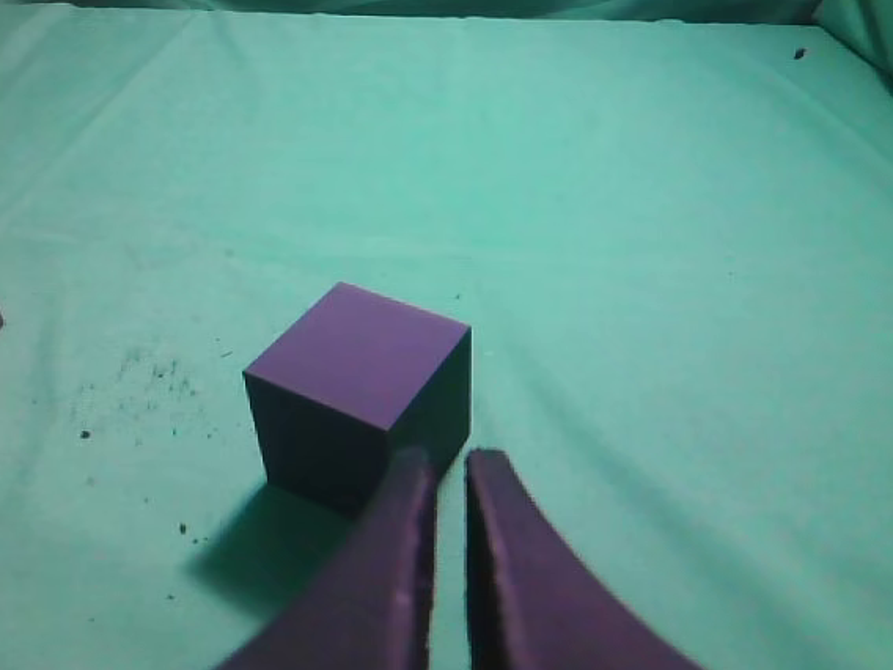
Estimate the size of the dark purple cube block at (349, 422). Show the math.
Real span ~ 7.5 cm
Edges: (321, 504), (392, 299)
Span in pixels = sqrt((392 - 321)**2 + (504 - 299)**2) = 217 px
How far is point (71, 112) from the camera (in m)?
0.528
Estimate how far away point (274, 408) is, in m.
0.251
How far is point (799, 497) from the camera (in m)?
0.274
